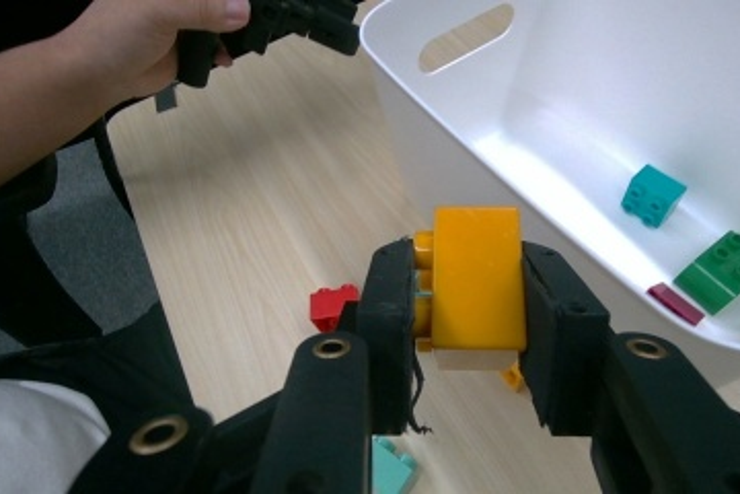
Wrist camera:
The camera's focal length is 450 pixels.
What is the camera-frame offset (left/right, up/down, forward/back) of the red block @ (x=329, y=299) relative to the teal block @ (x=654, y=192)? (in inches)
left: 8.5 inches, down: 2.8 inches and back: 0.4 inches
width of the teal block @ (x=654, y=192) more than 3 inches?
nope
